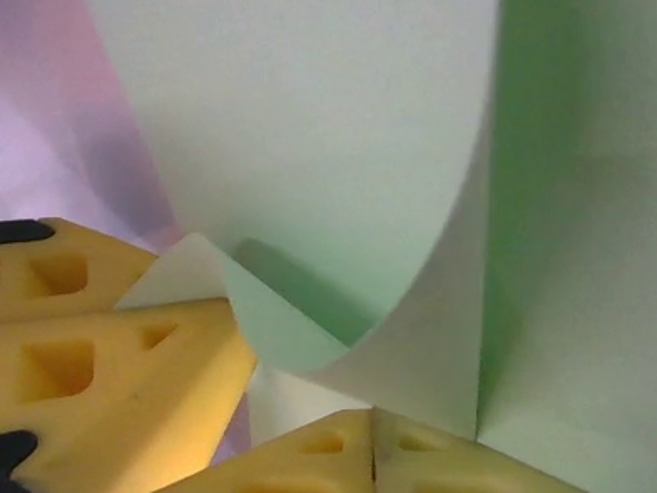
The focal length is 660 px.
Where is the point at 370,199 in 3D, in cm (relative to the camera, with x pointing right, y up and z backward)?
(0.5, 0.5, -7.6)

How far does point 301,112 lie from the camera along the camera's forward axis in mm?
79

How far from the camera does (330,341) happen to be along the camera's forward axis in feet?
0.307

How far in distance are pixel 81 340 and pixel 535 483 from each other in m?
0.066

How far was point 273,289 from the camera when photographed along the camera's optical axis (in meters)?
0.103

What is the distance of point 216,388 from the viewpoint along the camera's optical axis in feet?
0.343

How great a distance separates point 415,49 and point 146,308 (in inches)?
2.48

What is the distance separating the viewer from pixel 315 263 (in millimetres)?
90

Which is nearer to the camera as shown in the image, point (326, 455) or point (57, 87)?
point (326, 455)

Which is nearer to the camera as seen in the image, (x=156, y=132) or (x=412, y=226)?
(x=412, y=226)

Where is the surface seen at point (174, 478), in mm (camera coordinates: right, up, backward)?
(-23, -35, -102)

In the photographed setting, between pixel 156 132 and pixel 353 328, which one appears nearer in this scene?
pixel 353 328

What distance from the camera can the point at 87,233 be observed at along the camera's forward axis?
0.381 ft

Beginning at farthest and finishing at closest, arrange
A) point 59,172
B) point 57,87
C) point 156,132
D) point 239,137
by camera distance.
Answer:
point 59,172, point 57,87, point 156,132, point 239,137

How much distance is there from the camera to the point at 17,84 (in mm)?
178

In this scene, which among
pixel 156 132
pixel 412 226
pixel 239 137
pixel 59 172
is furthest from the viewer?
pixel 59 172

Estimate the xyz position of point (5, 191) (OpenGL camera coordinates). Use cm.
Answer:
(-12.3, 2.1, -25.6)

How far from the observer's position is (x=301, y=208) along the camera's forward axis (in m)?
0.087

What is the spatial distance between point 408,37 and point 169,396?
62mm

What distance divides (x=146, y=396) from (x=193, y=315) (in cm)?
1.5

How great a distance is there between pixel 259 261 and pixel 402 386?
0.103 ft

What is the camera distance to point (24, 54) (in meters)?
0.160

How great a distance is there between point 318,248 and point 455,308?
0.024 meters
